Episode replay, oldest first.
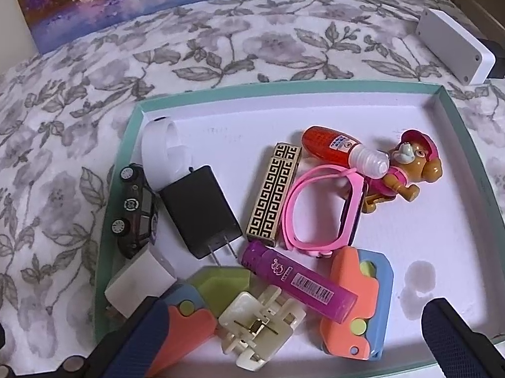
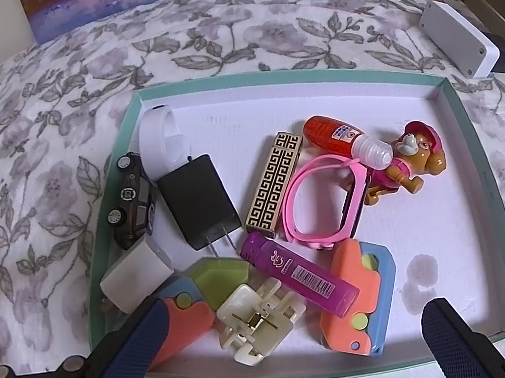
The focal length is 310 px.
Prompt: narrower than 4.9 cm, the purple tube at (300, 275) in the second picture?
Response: yes

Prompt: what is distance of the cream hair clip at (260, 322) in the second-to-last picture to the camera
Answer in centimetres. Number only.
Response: 15

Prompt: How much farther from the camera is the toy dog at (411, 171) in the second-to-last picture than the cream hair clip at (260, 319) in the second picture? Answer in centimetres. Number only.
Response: 6

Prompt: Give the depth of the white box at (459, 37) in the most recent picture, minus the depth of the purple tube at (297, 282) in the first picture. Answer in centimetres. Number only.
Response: 10

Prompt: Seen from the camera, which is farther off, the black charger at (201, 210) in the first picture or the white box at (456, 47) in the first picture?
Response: white box

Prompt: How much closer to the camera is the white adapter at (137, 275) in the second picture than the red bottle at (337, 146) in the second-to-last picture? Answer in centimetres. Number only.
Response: 5

